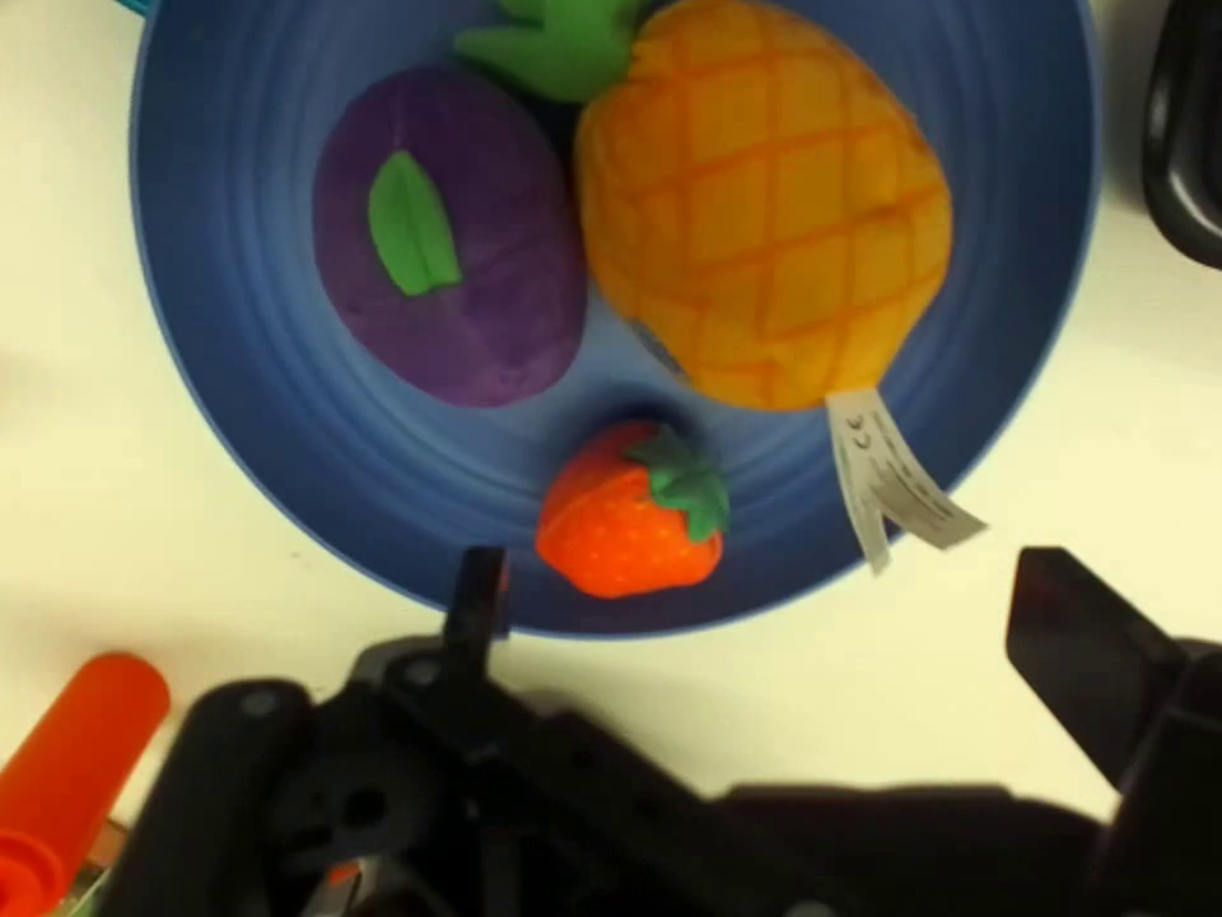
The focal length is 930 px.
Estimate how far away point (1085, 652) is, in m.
0.136
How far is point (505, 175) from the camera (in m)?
0.215
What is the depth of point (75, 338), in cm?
29.5
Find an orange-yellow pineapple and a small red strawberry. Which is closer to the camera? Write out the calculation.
Orange-yellow pineapple: pixel (774, 229), depth ≈ 19.6 cm
Small red strawberry: pixel (621, 534), depth ≈ 26.0 cm
Compare the depths: 19.6 < 26.0
Closer to the camera: orange-yellow pineapple
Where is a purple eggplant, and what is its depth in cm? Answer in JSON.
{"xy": [507, 268], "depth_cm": 21.8}
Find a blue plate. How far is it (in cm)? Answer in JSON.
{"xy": [222, 382], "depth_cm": 27.2}
